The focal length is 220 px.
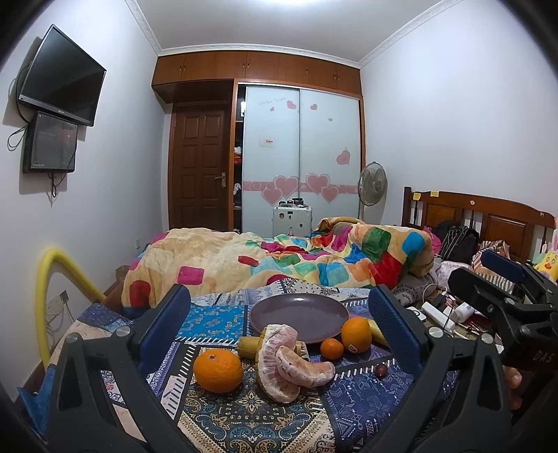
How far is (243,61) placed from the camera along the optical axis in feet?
6.301

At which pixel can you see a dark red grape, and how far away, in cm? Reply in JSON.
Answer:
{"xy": [381, 370], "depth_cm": 23.0}

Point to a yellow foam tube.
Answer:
[41,290]

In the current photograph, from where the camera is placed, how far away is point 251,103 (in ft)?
6.876

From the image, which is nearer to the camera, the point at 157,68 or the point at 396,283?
the point at 396,283

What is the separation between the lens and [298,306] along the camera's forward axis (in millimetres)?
458

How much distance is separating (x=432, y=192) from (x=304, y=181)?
135.3 cm

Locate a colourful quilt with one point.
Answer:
(279, 258)

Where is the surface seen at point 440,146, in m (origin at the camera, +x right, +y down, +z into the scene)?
(1.241, -0.600, 1.222)

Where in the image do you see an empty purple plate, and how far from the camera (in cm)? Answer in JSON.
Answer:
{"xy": [299, 315], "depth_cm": 41.9}

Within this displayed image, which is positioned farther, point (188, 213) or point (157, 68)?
point (188, 213)

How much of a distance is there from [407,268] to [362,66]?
2.684 metres

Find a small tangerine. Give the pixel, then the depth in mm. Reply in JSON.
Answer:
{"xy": [331, 348], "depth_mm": 278}

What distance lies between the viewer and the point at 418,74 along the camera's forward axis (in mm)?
1242

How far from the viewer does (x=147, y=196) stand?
215.9 centimetres

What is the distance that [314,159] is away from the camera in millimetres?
2292

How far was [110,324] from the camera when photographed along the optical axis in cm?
42.6

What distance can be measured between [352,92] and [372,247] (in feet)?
7.423

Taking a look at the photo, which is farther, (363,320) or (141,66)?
(141,66)

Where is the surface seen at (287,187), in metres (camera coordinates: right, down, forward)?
(0.085, -0.403, 2.302)

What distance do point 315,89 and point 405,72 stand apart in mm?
1076

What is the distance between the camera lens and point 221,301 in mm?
587
